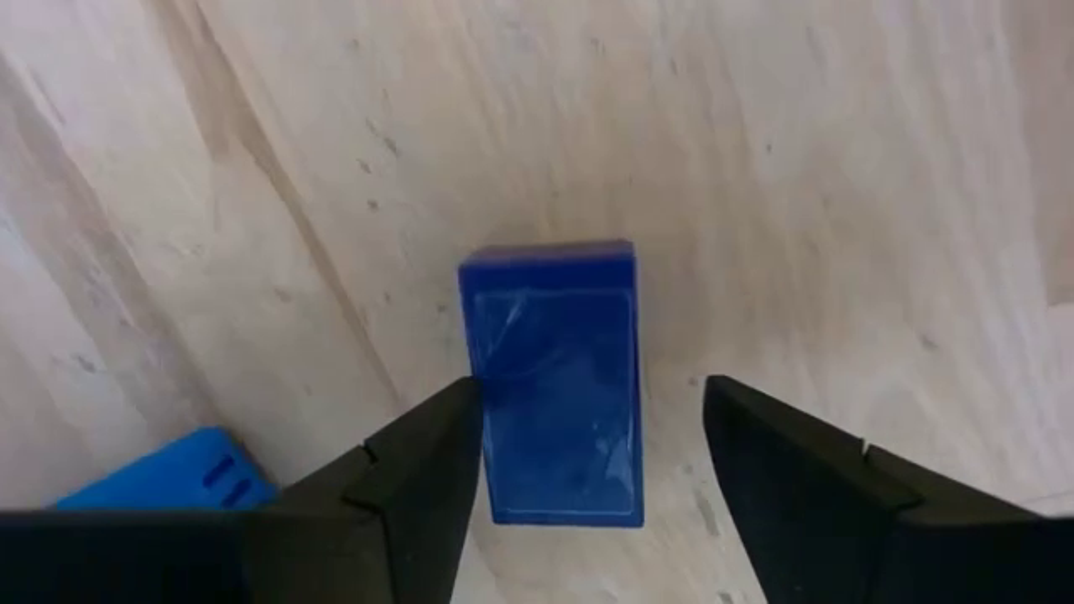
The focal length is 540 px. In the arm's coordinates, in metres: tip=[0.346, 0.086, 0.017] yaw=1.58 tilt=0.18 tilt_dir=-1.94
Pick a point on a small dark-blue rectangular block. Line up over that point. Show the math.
Small dark-blue rectangular block: at (549, 294)
Going straight down, the gripper lands at: (591, 399)
Gap right in the image ~ -0.008 m
Gap up in the image ~ 0.022 m
Image right, in the arm's axes = (cos(yaw), sin(yaw)) = (cos(1.58), sin(1.58)) = (-0.009, 1.000)
Image up, in the arm's axes = (-sin(yaw), cos(yaw)) = (-1.000, -0.009)
Move = gap right * image right + gap up * image up = -0.008 * (-0.009, 1.000) + 0.022 * (-1.000, -0.009) = (-0.022, -0.008) m
Goal = tip + move = (0.346, 0.086) + (-0.022, -0.008) = (0.324, 0.078) m
Length of the move = sqrt((-0.022)**2 + (-0.008)**2) = 0.023 m
Lined up before the move (within 0.02 m)? 0.023 >= 0.02, so no
